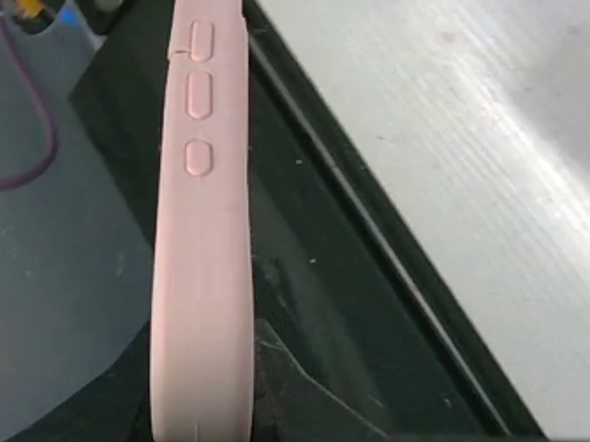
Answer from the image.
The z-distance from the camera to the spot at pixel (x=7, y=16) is 19.9 inches.
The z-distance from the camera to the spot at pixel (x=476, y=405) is 13.1 inches.
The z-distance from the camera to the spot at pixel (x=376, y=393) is 14.2 inches.
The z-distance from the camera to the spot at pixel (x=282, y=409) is 3.6 inches.
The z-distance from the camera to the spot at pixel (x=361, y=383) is 14.4 inches.
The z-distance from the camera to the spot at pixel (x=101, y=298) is 19.0 inches.
